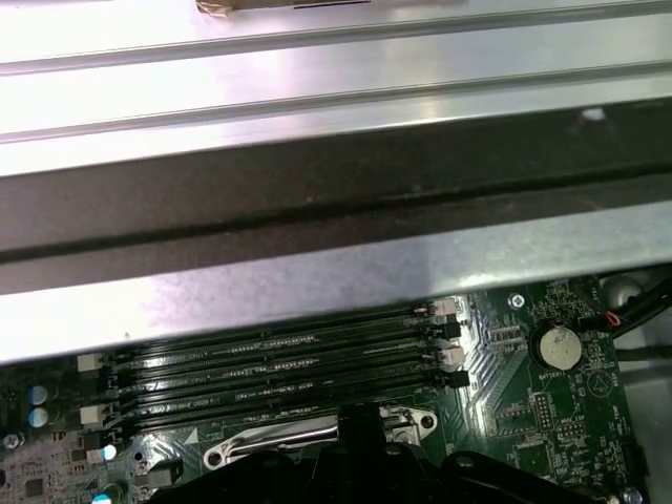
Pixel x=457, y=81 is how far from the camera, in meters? 0.234
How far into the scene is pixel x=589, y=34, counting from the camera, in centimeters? 24.2
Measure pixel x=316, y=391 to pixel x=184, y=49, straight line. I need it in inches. 7.6
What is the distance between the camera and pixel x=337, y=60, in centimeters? 23.1
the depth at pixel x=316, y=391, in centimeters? 18.4
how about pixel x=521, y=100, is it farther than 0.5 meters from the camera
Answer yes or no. No.
